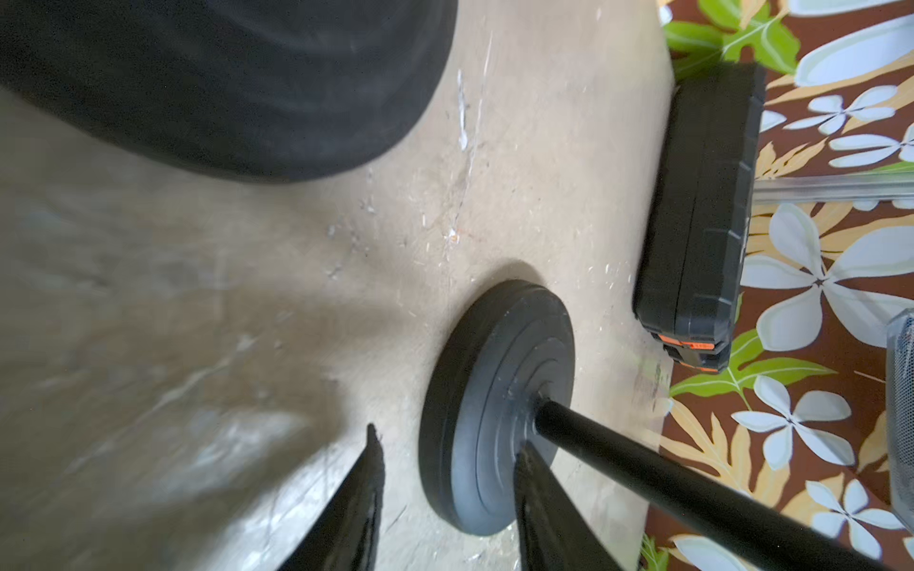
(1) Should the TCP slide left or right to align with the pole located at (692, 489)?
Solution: Right.
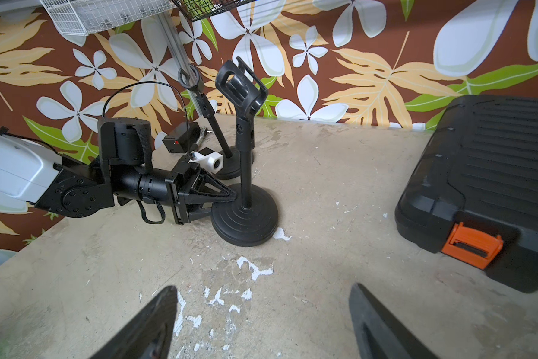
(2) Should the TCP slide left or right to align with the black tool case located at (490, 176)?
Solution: Right.
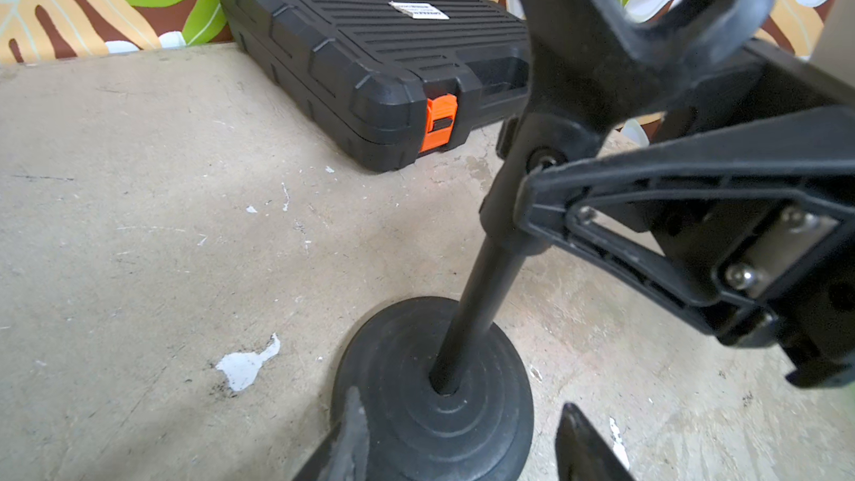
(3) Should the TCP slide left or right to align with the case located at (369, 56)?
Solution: Left.
